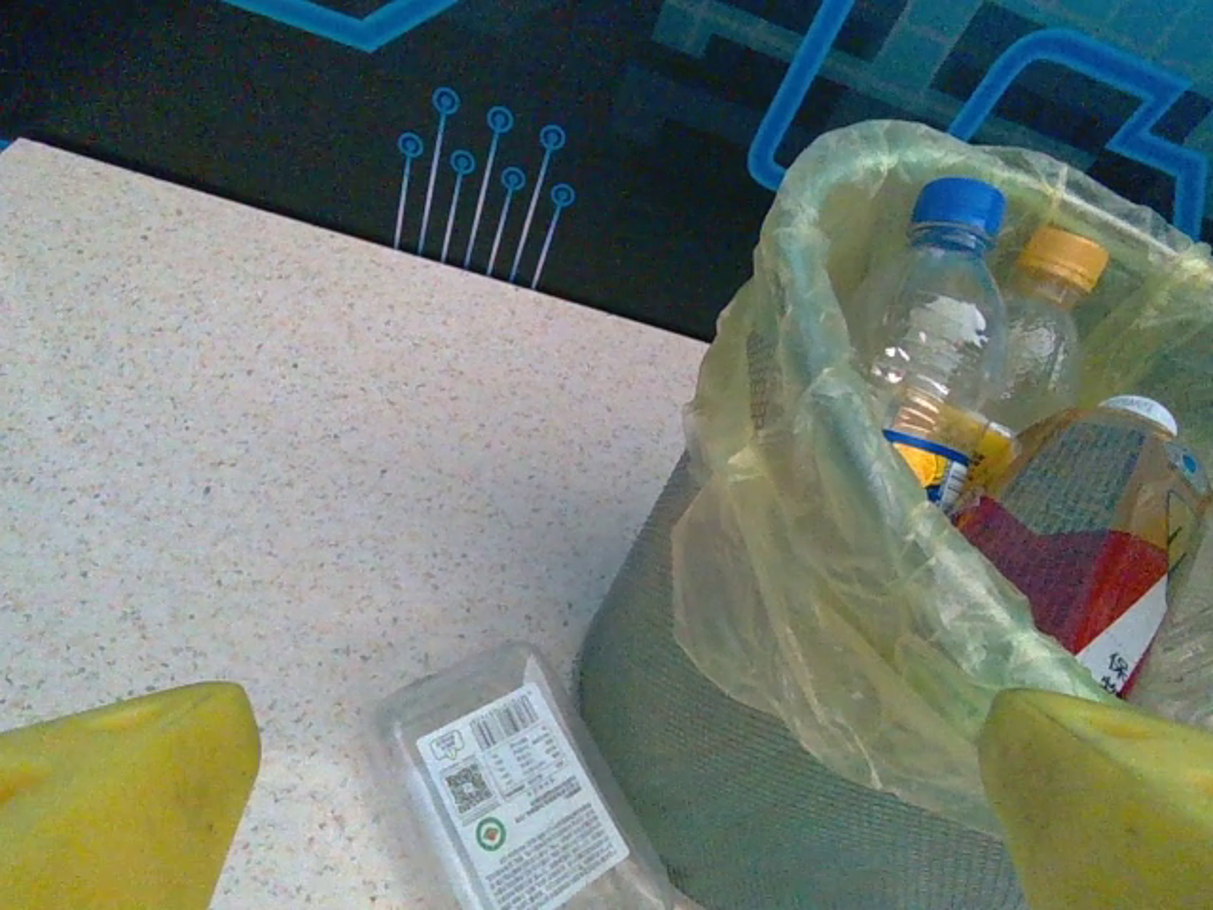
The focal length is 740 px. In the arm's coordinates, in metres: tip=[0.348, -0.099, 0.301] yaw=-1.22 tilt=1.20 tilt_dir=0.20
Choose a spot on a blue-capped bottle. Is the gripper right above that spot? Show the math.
Blue-capped bottle: at (933, 327)
Where the gripper would land: below the image
Offset right in the image: about 0.128 m
Offset up in the image: about 0.166 m
Image right, in the arm's axes = (cos(yaw), sin(yaw)) = (cos(-1.22), sin(-1.22)) = (0.344, -0.939)
Image up, in the arm's axes = (-sin(yaw), cos(yaw)) = (0.939, 0.344)
Move = offset right * image right + offset up * image up = 0.128 * (0.344, -0.939) + 0.166 * (0.939, 0.344) = (0.200, -0.063) m
Target = tip + move = (0.348, -0.099) + (0.200, -0.063) = (0.548, -0.162) m
Length of the move = sqrt(0.200^2 + (-0.063)^2) = 0.210 m
Lined up (within 0.02 m)? 0.210 >= 0.02, so no
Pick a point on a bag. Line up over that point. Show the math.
Bag: at (836, 605)
Where the gripper would land: below the image
Offset right in the image: about 0.067 m
Offset up in the image: about 0.049 m
Image right, in the arm's axes = (cos(yaw), sin(yaw)) = (cos(-1.22), sin(-1.22)) = (0.344, -0.939)
Image up, in the arm's axes = (-sin(yaw), cos(yaw)) = (0.939, 0.344)
Move = offset right * image right + offset up * image up = 0.067 * (0.344, -0.939) + 0.049 * (0.939, 0.344) = (0.069, -0.046) m
Target = tip + move = (0.348, -0.099) + (0.069, -0.046) = (0.417, -0.145) m
Length of the move = sqrt(0.069^2 + (-0.046)^2) = 0.083 m
Lined up before the move (within 0.02 m)? 0.083 >= 0.02, so no
